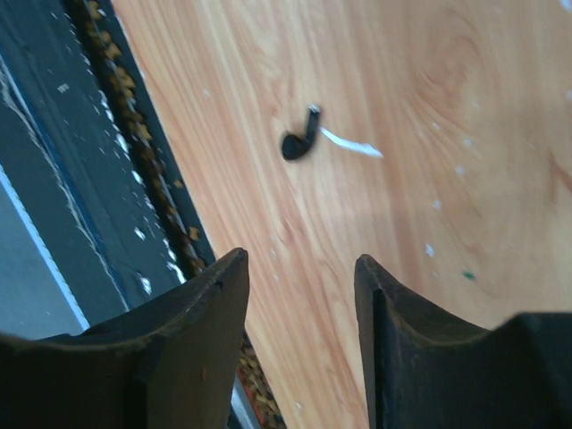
> i need the depth for the spot at pixel (387, 342)
Tell me briefly.
That's 0.078 meters.
> camera to the spot at pixel (56, 145) longer than camera to the spot at pixel (351, 130)? Return a boolean.
true
> Is it the spot at pixel (206, 302) or the spot at pixel (281, 28) that's farther from the camera? Tell me briefly.
The spot at pixel (281, 28).
> As seen in the photo, which lies farther from the camera: the spot at pixel (385, 154) or the spot at pixel (189, 356)? Tell me briefly.
I think the spot at pixel (385, 154).
> How distant is the spot at pixel (387, 342) from the spot at pixel (189, 356)? Tell me briefly.
Estimated: 0.041 meters.
